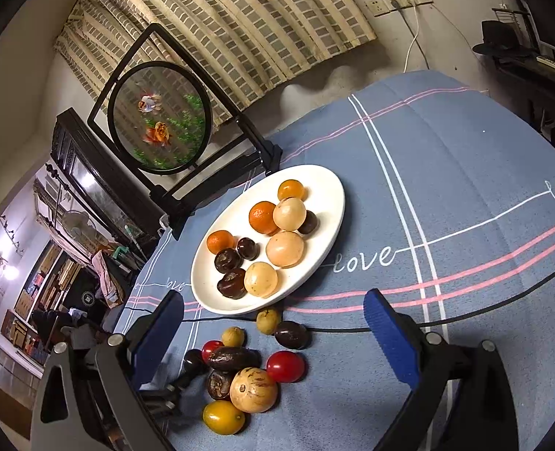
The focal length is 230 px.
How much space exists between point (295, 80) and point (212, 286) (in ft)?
3.21

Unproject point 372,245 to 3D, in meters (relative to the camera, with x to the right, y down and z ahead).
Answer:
(0.094, 0.020, 0.211)

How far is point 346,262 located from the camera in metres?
0.22

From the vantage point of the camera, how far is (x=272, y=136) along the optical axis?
64.3 cm

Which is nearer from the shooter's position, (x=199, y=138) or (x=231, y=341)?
(x=231, y=341)

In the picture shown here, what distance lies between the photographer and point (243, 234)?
0.38 meters

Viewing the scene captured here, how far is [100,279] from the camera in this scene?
1.73 meters

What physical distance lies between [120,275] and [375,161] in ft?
7.44

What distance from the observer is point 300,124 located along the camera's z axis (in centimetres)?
56.4

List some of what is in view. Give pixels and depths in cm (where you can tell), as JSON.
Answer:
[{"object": "round painted screen", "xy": [161, 116], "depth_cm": 43.2}, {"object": "white cable", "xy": [417, 24]}, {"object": "checked curtain", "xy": [241, 37], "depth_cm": 73.2}, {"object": "blue tablecloth", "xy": [443, 180], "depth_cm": 18.9}]

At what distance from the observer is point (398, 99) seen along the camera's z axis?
336 mm

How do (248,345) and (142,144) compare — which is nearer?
(248,345)

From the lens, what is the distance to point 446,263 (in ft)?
0.48

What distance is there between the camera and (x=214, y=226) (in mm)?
402

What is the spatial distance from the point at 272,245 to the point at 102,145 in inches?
70.99

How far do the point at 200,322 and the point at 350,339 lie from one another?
225 millimetres

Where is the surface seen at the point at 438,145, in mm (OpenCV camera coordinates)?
(203, -102, 218)

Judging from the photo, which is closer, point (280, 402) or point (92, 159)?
point (280, 402)
